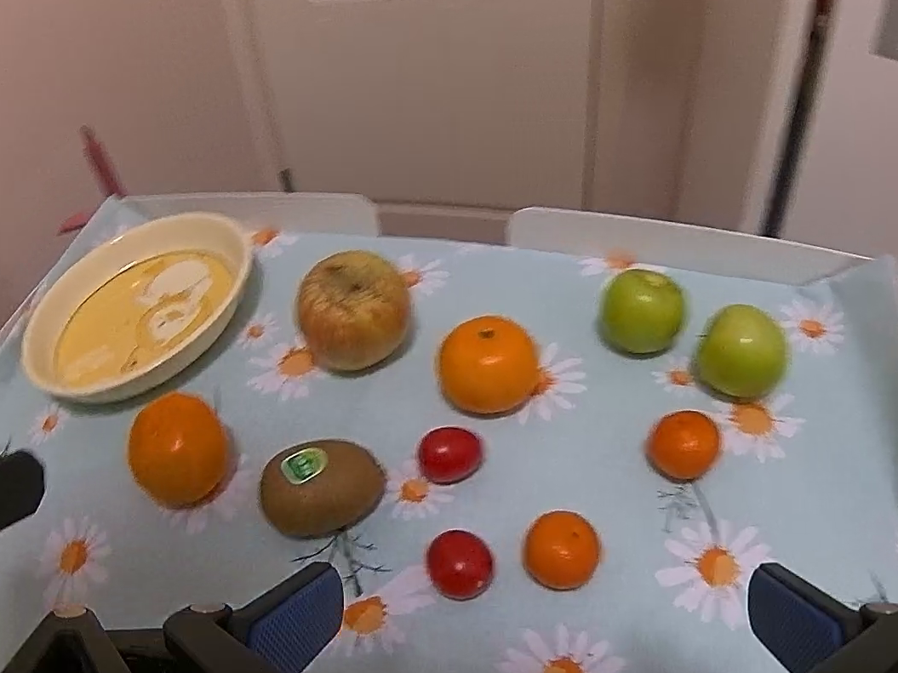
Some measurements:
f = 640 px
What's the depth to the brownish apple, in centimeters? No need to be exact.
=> 35
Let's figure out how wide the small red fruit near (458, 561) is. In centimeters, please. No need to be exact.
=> 3
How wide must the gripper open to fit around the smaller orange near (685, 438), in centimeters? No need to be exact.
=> 4
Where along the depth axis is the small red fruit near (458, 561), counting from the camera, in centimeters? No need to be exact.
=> 28
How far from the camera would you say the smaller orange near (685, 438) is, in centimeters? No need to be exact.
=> 32
